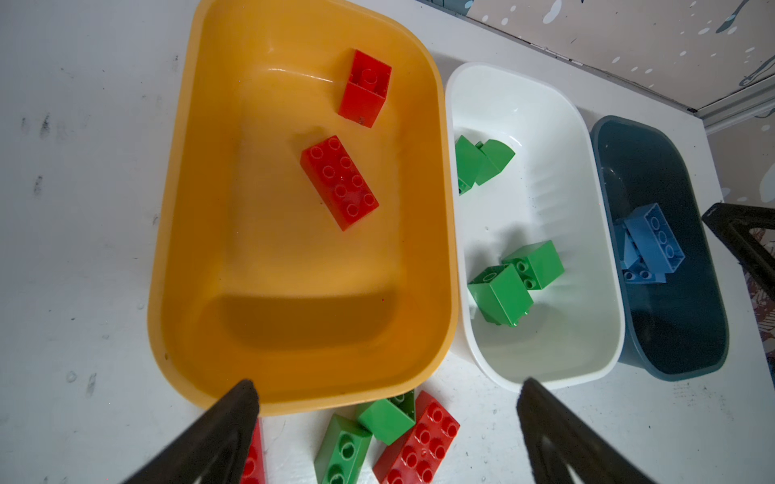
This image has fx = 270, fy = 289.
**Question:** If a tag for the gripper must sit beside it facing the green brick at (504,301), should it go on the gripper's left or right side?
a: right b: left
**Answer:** a

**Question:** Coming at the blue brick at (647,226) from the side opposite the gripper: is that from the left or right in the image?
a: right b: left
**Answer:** a

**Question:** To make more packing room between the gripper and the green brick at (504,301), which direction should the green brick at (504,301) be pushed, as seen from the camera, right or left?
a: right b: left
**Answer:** a

